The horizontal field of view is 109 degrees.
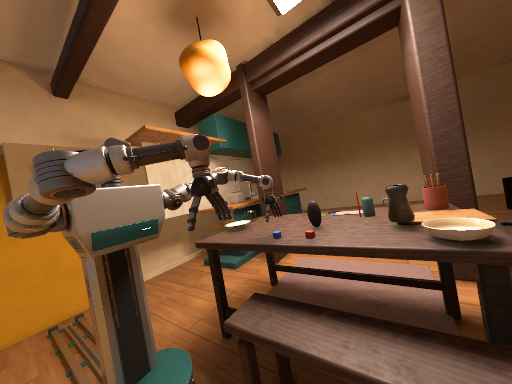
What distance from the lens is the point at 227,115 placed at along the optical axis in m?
4.48

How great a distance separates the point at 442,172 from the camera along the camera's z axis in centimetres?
159.3

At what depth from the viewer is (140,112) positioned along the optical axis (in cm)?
318.1

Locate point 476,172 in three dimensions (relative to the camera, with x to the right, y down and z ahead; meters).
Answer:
(5.551, -0.491, 4.640)

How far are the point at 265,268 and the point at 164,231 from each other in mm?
2106

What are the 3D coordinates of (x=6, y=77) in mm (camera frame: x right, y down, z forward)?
(-2778, -1275, 2052)

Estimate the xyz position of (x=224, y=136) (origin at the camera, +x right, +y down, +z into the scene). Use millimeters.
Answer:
(-572, -1008, 3348)

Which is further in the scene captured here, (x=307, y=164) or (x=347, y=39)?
(x=307, y=164)

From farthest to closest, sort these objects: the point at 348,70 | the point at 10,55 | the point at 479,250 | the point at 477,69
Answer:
the point at 477,69 > the point at 348,70 > the point at 10,55 > the point at 479,250

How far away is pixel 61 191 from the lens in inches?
16.65

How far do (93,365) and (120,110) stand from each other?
3.17 metres

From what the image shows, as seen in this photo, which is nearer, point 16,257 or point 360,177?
point 16,257

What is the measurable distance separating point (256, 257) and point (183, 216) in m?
1.81

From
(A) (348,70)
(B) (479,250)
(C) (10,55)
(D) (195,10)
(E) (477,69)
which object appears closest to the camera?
(B) (479,250)

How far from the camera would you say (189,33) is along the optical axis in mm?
2134

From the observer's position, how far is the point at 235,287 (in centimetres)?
219.6

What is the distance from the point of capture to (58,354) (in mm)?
1587

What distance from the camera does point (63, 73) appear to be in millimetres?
2016

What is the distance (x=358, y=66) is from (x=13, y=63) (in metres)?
4.91

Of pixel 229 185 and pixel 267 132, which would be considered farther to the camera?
pixel 229 185

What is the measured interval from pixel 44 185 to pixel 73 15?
246.8 centimetres

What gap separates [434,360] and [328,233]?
57.2 centimetres

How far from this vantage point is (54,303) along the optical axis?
2102mm
